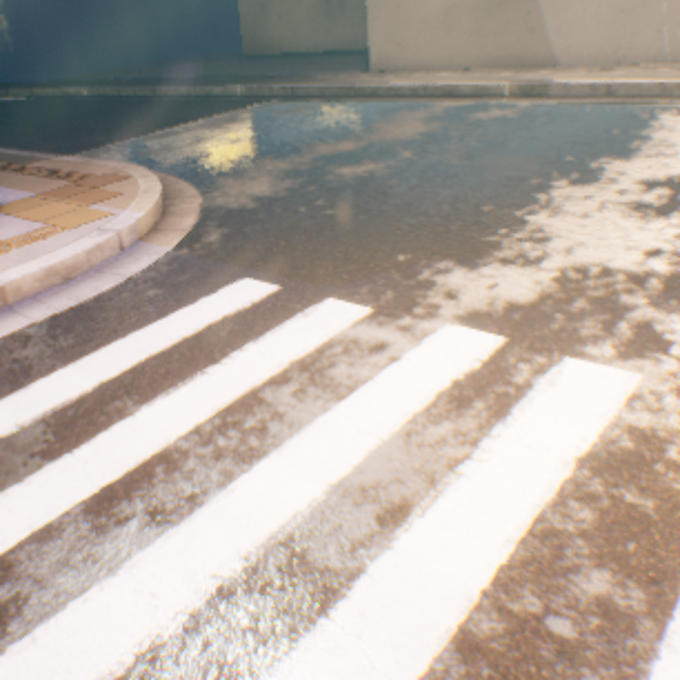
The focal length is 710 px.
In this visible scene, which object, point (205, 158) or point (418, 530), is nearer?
point (418, 530)

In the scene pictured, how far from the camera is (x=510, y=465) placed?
3.13 meters

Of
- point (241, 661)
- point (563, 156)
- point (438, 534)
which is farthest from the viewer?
point (563, 156)

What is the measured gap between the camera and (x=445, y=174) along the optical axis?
7.23 m

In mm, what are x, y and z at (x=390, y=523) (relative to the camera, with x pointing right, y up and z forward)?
(152, -646, 2839)

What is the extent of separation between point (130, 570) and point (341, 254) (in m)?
3.21

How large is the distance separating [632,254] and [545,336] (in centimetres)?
138

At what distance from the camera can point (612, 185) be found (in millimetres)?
6506

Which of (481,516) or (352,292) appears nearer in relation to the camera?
(481,516)

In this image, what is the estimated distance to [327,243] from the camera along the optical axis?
561 centimetres

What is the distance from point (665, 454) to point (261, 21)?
20.0 m

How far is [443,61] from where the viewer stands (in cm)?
1299

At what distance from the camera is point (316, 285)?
4.87 meters

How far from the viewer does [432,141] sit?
8664 mm

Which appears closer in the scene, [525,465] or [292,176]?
[525,465]

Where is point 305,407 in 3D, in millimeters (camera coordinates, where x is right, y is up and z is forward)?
(-190, -303, 3536)

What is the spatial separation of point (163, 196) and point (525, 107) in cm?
557

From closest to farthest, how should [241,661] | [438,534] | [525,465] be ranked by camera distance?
[241,661] < [438,534] < [525,465]

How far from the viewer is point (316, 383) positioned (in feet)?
12.2

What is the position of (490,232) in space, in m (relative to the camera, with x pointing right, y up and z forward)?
(1.09, 0.85, 5.62)

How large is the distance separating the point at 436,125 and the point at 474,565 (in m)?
7.78

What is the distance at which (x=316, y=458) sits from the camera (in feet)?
10.4

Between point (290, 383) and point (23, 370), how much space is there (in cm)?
158
